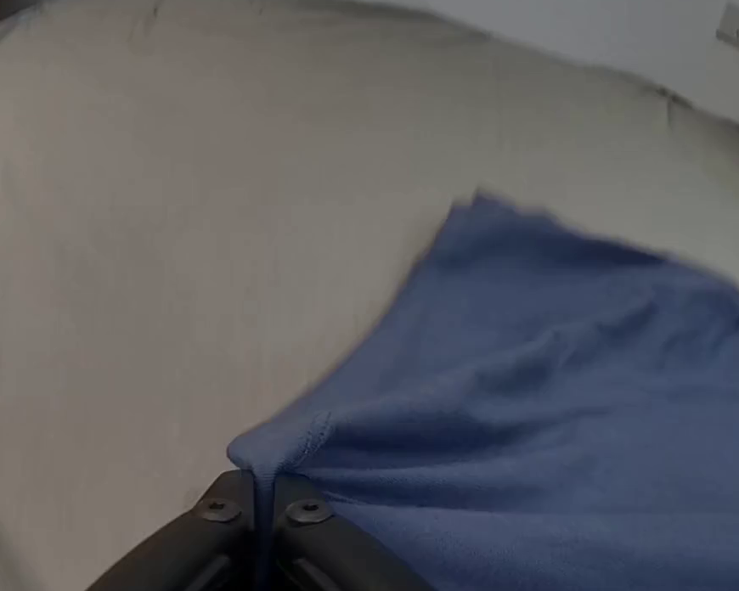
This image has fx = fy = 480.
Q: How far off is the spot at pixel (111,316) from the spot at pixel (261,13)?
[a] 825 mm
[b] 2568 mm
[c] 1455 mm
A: a
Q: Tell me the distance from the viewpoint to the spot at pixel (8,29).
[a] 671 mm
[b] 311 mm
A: a
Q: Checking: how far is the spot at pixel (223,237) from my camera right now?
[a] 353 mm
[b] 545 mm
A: a
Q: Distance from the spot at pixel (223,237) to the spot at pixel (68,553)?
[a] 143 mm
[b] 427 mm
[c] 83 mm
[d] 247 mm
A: d
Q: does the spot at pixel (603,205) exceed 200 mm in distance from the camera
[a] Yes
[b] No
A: a
